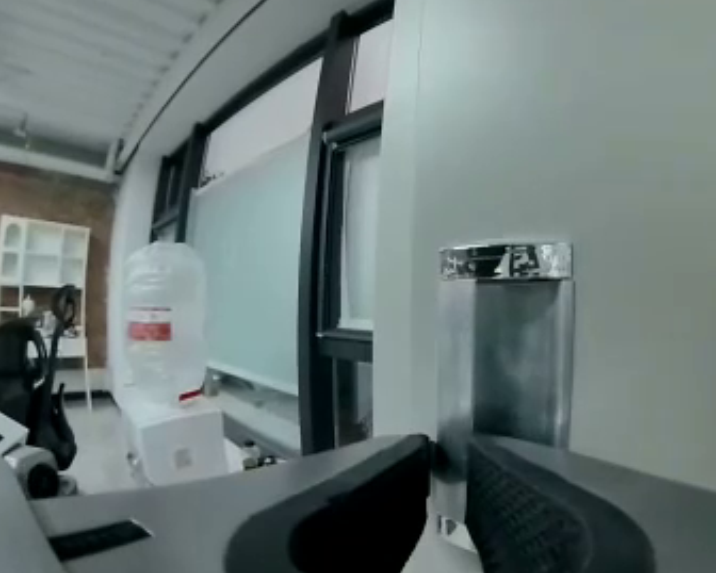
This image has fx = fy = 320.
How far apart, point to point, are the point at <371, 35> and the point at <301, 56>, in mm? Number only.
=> 494
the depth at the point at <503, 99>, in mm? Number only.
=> 111
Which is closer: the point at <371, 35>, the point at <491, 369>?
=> point at <491, 369>
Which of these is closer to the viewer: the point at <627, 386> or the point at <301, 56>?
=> point at <627, 386>
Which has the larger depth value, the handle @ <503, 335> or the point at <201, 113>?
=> point at <201, 113>
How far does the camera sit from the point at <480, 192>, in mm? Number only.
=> 117
